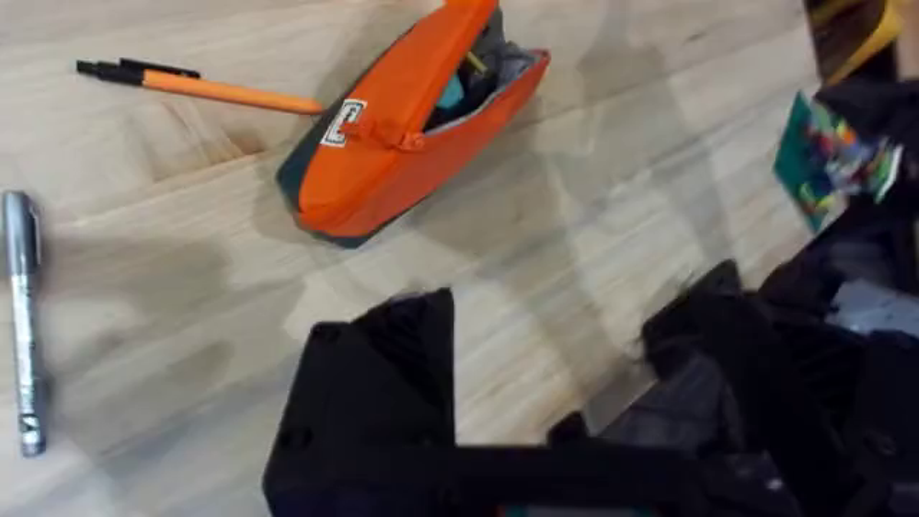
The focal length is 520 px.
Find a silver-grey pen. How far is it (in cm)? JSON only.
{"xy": [20, 221], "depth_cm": 27.7}
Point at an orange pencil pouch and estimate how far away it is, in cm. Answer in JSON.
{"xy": [391, 142], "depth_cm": 31.0}
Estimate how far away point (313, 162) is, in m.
0.339
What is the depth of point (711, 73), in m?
0.683
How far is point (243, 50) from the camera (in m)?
0.355
